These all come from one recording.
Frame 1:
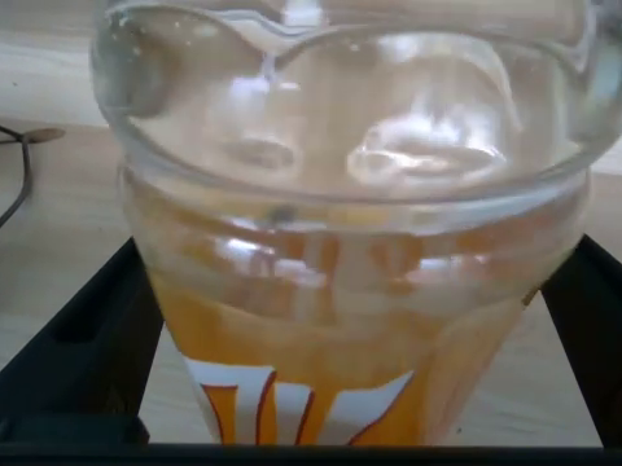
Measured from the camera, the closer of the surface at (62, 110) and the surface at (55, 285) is the surface at (55, 285).
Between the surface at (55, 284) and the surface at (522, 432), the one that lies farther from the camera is the surface at (55, 284).
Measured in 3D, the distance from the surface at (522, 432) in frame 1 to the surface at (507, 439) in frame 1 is 1 centimetre.
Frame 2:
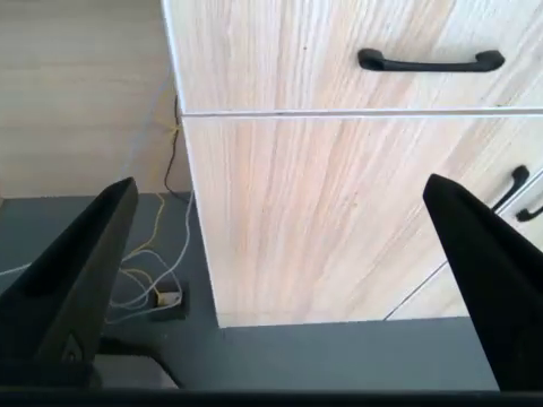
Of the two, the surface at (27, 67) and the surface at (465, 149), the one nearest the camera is the surface at (465, 149).
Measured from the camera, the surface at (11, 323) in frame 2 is 7 centimetres away.
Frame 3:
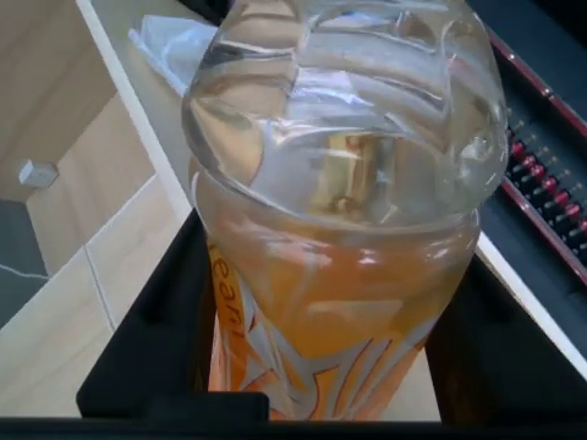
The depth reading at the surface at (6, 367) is 53 centimetres.
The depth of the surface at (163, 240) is 37 centimetres.
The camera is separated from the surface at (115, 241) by 41 centimetres.
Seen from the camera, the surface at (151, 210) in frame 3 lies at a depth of 38 centimetres.
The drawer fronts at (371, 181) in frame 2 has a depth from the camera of 49 centimetres.
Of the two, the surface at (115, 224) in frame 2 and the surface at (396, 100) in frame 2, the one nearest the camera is the surface at (115, 224) in frame 2.
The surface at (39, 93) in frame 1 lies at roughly 53 centimetres from the camera.
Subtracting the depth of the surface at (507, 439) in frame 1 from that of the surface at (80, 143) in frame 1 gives 30 centimetres.
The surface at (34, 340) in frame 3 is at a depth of 49 centimetres.
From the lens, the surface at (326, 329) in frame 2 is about 112 centimetres away.
